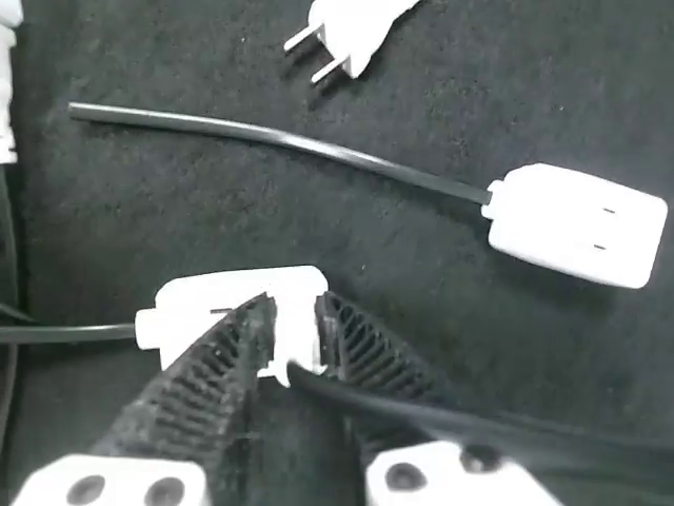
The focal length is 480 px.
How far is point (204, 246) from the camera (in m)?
0.15
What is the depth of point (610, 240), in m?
0.14
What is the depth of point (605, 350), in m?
0.17
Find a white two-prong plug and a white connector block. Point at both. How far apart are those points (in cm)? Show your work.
White two-prong plug: at (352, 28), depth ≈ 14.2 cm
White connector block: at (588, 227), depth ≈ 14.2 cm
Difference in the image plane ≈ 9.1 cm
Depth difference = 14.2 − 14.2 = 0.0 cm
Total distance = √(difference in the image plane² + depth difference²) = √(9.1² + 0.0²) = 9.1 cm
